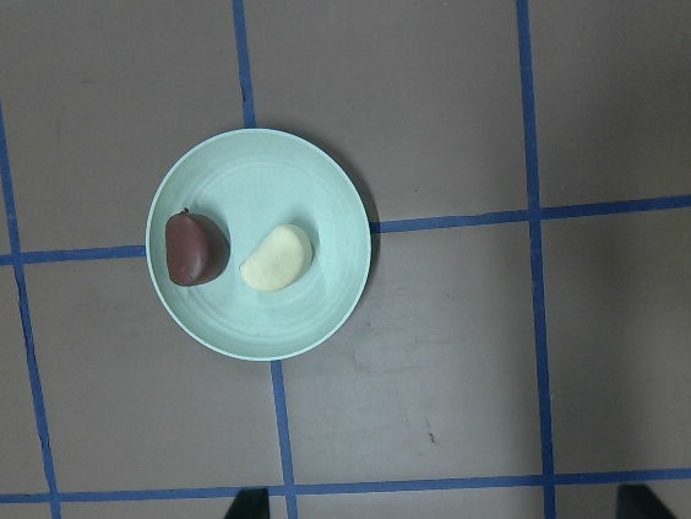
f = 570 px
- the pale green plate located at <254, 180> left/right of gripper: left
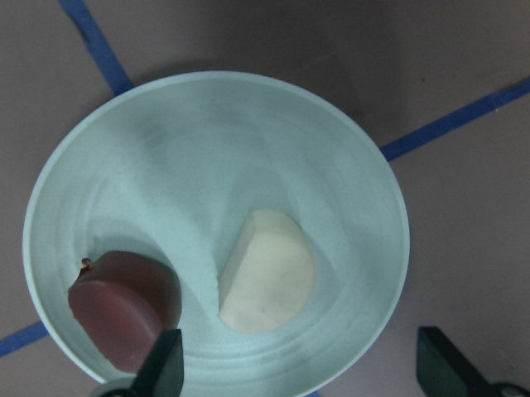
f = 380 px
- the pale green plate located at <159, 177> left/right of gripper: left
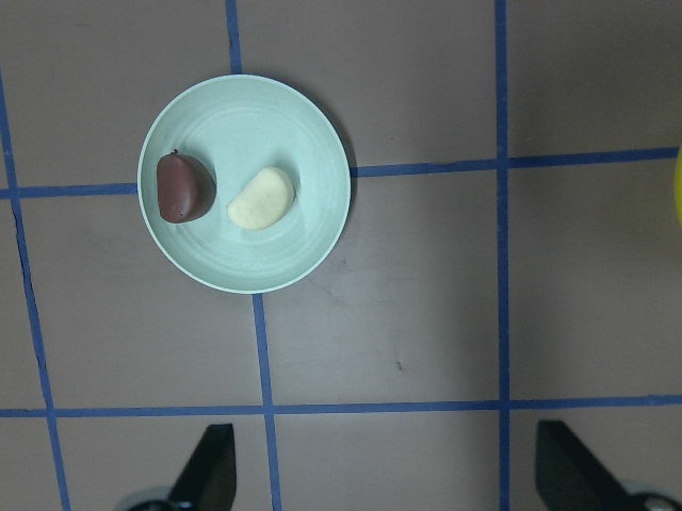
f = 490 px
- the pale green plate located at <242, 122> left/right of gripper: left
